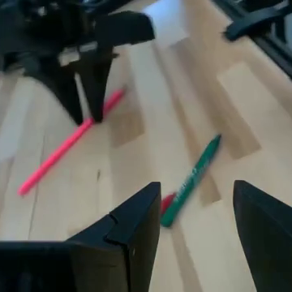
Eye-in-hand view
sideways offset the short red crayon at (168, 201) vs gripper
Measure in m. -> Close to 0.015 metres to the left.
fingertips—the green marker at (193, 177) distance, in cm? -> 10.1 centimetres, roughly.
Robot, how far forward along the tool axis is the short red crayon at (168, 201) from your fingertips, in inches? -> 3.3 inches or so.
